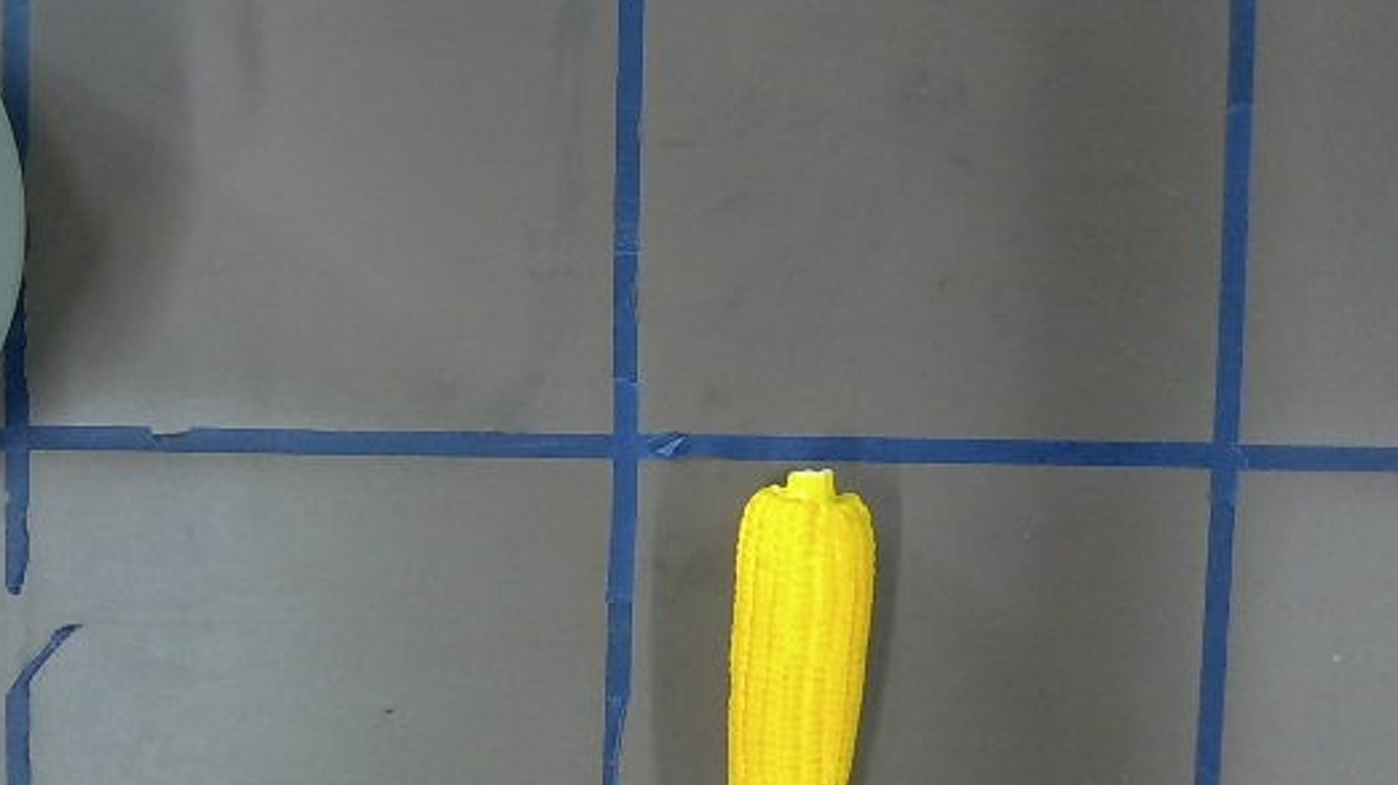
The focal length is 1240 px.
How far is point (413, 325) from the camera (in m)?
0.494
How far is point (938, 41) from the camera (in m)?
0.482
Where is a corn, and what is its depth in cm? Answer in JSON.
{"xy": [804, 537], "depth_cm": 45.2}
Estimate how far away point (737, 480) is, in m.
0.495
